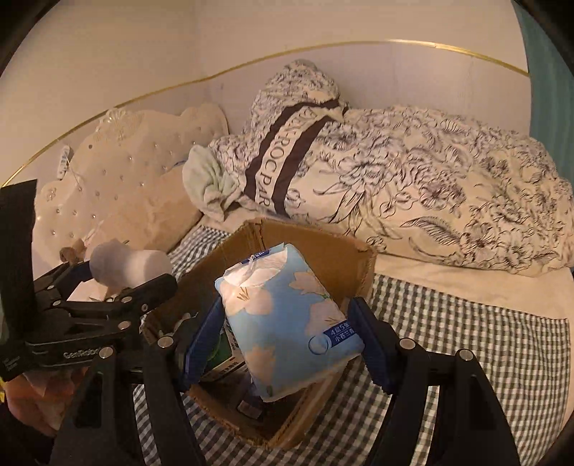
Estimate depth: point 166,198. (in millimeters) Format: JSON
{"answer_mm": 652}
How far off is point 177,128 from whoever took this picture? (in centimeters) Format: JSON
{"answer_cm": 118.6}
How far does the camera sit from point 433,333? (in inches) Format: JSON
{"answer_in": 11.6}
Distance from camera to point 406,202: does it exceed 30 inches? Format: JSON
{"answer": false}
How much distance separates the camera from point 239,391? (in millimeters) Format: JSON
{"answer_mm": 232}
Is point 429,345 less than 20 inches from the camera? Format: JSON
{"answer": true}
